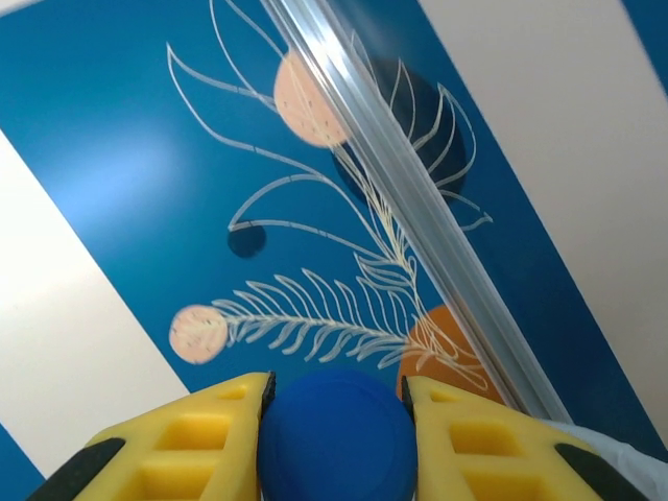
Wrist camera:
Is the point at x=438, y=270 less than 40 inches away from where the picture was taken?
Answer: yep
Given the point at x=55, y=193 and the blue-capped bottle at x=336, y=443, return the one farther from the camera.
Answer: the point at x=55, y=193
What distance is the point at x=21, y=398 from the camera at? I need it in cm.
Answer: 32.3 centimetres
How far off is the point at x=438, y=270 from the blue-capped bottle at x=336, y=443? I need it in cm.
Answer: 36.1 centimetres
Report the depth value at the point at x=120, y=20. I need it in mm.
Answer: 362 millimetres
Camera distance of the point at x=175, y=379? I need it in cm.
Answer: 35.6 centimetres
